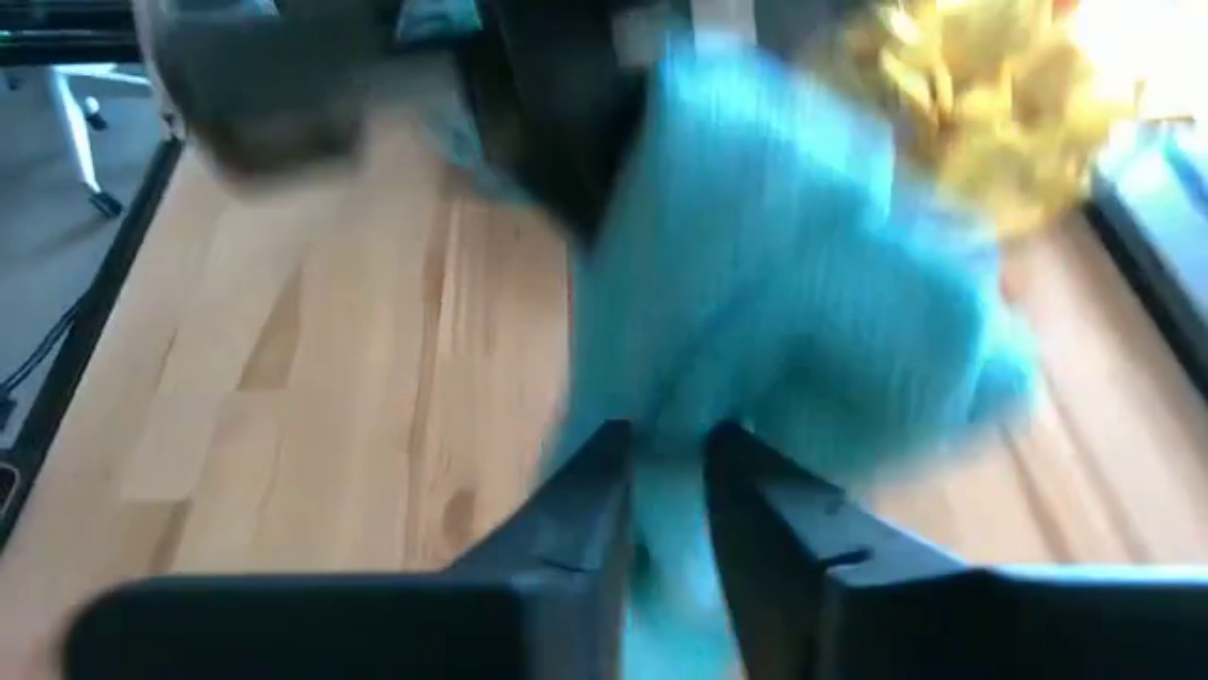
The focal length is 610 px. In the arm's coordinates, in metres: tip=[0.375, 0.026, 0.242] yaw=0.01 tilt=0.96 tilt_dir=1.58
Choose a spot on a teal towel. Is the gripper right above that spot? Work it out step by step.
Teal towel: pixel (786, 305)
Going straight down, the gripper lands at: (676, 445)
Offset right in the picture ≈ 0.017 m
Offset up in the picture ≈ 0.016 m
Picture right, in the arm's axes = (cos(yaw), sin(yaw)) = (cos(0.01), sin(0.01)) = (1.000, 0.010)
Picture up, in the arm's axes = (-sin(yaw), cos(yaw)) = (-0.010, 1.000)
Move = offset right * picture right + offset up * picture up = 0.017 * (1.000, 0.010) + 0.016 * (-0.010, 1.000) = (0.017, 0.016) m
Target = tip + move = (0.375, 0.026) + (0.017, 0.016) = (0.392, 0.042) m
Distance to move = sqrt(0.017^2 + 0.016^2) = 0.023 m
Lined up (within 0.02 m)? 0.023 >= 0.02, so no
